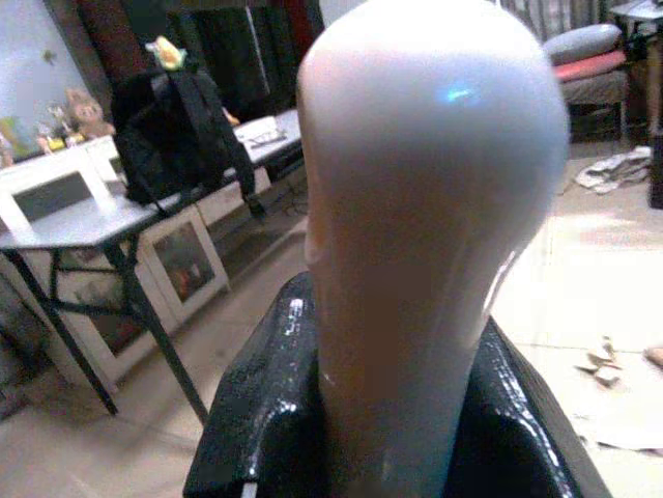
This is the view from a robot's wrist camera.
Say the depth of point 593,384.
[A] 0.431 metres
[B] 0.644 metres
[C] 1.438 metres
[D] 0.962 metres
D
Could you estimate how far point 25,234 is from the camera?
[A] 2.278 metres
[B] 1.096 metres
B
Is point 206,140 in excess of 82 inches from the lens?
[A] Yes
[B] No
B
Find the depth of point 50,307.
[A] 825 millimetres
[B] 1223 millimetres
B
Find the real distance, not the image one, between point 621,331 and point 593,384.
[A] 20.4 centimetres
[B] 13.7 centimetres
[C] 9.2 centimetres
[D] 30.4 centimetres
A
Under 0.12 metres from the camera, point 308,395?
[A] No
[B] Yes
B
